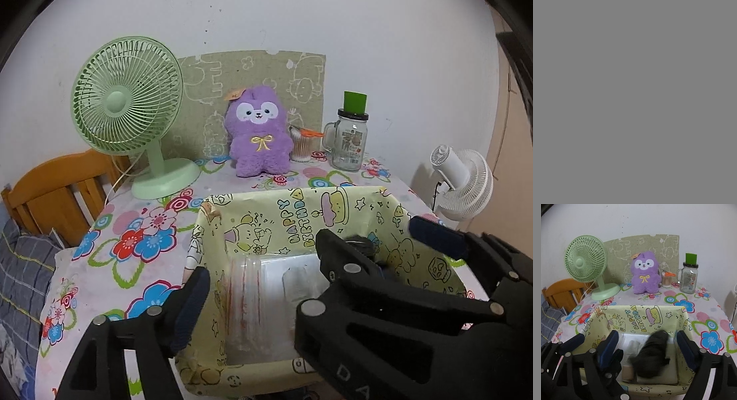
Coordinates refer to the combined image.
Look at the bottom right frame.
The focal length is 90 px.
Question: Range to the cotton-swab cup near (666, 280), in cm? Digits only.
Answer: 44.4

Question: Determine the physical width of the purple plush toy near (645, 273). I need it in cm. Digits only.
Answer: 12.6

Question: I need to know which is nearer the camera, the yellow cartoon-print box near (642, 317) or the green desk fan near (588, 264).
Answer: yellow cartoon-print box

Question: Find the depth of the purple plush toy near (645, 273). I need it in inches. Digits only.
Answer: 15.5

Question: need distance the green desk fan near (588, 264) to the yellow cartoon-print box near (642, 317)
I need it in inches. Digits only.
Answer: 11.8

